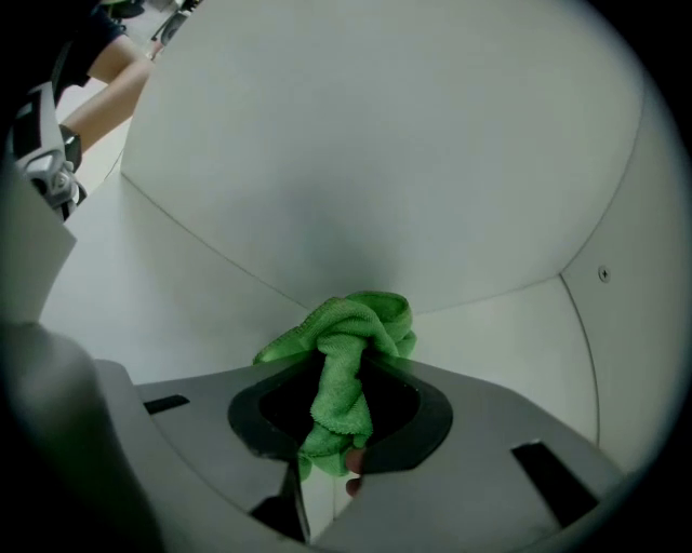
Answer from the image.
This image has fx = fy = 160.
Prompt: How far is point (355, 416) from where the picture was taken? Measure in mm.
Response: Approximately 81 mm.

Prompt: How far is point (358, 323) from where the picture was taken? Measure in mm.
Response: Approximately 93 mm.

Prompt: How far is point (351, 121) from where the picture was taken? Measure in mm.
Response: Approximately 62 mm.

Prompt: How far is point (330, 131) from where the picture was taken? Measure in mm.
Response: Approximately 67 mm.

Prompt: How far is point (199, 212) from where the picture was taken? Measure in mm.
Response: Approximately 108 mm.

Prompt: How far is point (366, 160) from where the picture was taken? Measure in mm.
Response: Approximately 76 mm.

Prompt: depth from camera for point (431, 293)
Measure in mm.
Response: Approximately 141 mm.

